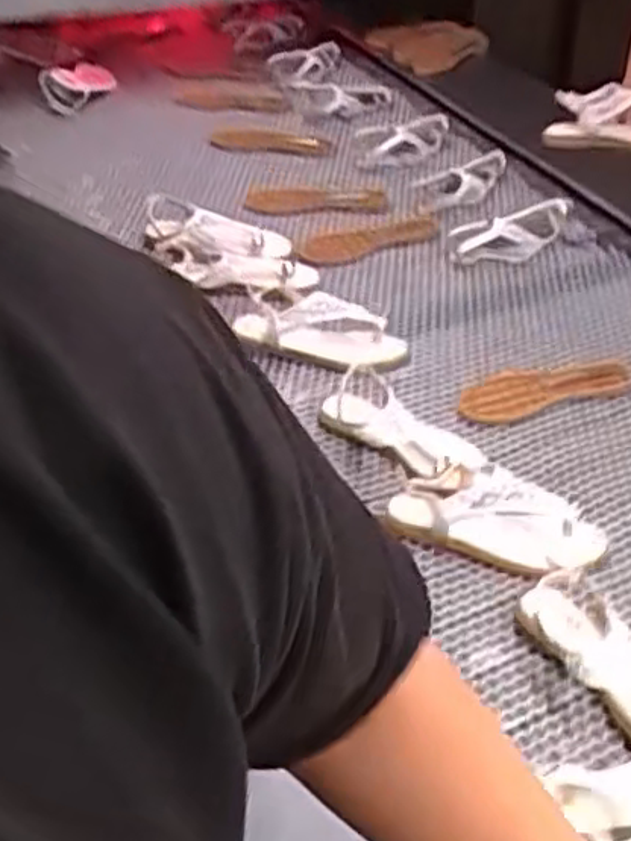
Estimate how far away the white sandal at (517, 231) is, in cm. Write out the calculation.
Opposite edges: (449, 256), (569, 220)
Real size ~ 20.3 cm
Size in pixels = sqrt((569 - 449)**2 + (256 - 220)**2) = 125 px
Focal length ~ 900 px
Depth = focal length * real size / size in pixels = 900 * 20.3 / 125 = 146.2 cm
